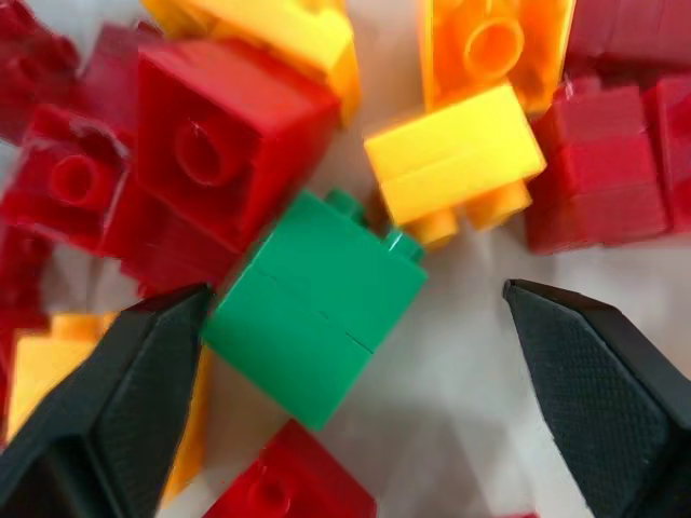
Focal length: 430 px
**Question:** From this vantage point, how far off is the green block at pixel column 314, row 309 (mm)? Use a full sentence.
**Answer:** The z-distance from the camera to the green block at pixel column 314, row 309 is 86 mm.

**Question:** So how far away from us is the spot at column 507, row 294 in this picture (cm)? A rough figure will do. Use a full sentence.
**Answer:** From where the picture was taken, the spot at column 507, row 294 is about 10 cm away.

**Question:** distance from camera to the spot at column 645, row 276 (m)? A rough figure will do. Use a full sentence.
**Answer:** Seen from the camera, the spot at column 645, row 276 lies at a depth of 0.10 m.

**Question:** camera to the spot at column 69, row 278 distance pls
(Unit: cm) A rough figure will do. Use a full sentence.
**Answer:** In this image, the depth of the spot at column 69, row 278 is roughly 11 cm.

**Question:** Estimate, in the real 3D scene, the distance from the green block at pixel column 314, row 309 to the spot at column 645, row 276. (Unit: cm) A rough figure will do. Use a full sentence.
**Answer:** distance from the green block at pixel column 314, row 309 to the spot at column 645, row 276 is roughly 8 cm

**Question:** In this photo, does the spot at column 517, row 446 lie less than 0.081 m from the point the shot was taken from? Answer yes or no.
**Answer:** no

